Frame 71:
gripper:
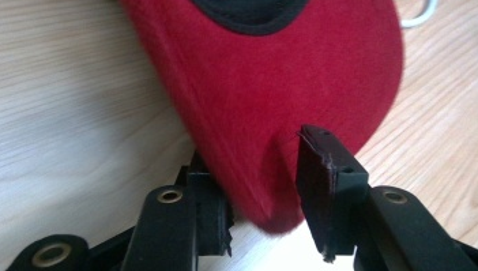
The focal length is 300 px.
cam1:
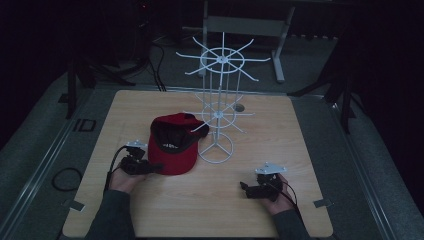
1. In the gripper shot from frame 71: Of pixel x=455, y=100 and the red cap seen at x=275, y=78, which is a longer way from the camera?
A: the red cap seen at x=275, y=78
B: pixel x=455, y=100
B
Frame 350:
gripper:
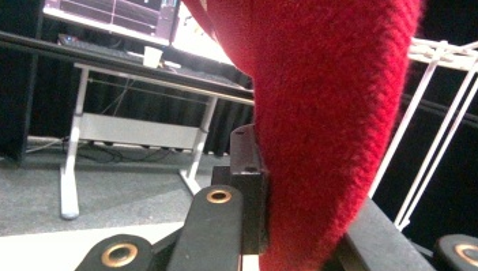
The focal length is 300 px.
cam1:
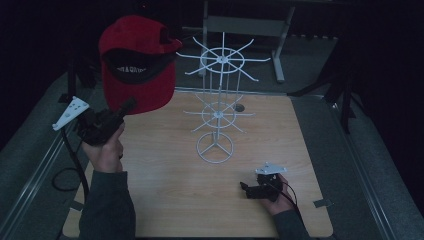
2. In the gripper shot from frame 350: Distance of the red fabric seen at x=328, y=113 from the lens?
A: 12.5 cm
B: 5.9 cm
B
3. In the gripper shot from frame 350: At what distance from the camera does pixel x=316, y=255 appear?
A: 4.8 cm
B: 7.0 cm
B
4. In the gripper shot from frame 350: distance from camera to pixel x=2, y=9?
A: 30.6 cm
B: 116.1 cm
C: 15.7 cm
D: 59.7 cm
B
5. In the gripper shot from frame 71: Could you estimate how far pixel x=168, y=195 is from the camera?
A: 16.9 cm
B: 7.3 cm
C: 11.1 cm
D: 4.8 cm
B
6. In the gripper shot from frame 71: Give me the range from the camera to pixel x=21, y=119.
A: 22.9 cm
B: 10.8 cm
B
